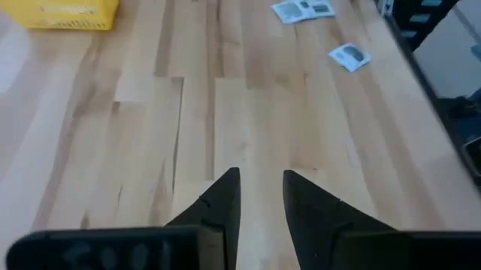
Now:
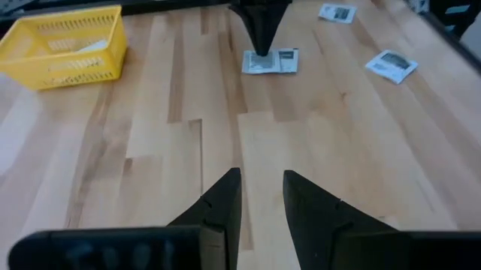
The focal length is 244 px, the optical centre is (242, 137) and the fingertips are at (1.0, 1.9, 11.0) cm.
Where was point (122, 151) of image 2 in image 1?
[110, 95]
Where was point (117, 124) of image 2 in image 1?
[107, 71]
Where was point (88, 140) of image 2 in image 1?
[79, 82]
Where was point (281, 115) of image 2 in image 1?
[252, 84]
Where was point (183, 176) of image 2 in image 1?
[162, 124]
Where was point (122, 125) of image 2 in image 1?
[111, 73]
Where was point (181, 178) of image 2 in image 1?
[161, 125]
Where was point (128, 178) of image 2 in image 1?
[116, 118]
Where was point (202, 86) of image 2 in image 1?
[187, 49]
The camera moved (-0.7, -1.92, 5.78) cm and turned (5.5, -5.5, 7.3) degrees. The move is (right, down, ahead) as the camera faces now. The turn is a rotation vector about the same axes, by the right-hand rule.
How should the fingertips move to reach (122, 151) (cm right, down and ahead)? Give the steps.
Match in image 1: (110, 95)
Lens distortion: small
Corrected for the turn = (110, 95) rotated by (-5.5, 5.5, -7.3) degrees = (137, 135)
Disparity in y = 135 - 151 = -16 px
Pixels from centre = 135 - 137 = -2 px
Depth = (focal length * move down - pixels from centre * move ahead) / disparity = (244 * (-1.92) - (-2) * 5.78) / (-16) = (-468.48 - (-11.56)) / (-16) = -456.92 / (-16) = 28.6 cm
Right of the camera: about -14.2 cm
Down from the camera: about 1.6 cm
Offset = (right, down, depth) - fingertips = (-14.2, 1.6, 28.6) - (1.0, 1.9, 11.0) = (-15.2, -0.3, 17.6) cm
If I closed now, would that point be between the fingertips? no
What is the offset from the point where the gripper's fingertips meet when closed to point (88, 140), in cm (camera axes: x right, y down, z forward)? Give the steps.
Match in image 1: (79, 82)
Lens distortion: small
Corrected for the turn = (79, 82) rotated by (-5.5, 5.5, -7.3) degrees = (109, 127)
Disparity in x = 109 - 88 = 21 px
Pixels from centre = 109 - 242 = -133 px
Depth = (focal length * move right - pixels from centre * move ahead) / disparity = (244 * (-0.7) - (-133) * 5.78) / 21 = (-170.8 - (-768.74)) / 21 = 597.94 / 21 = 28.5 cm
Right of the camera: about -18.2 cm
Down from the camera: about 0.4 cm
Offset = (right, down, depth) - fingertips = (-18.2, 0.4, 28.5) - (1.0, 1.9, 11.0) = (-19.2, -1.5, 17.5) cm
If I closed now, would that point be between the fingertips? no
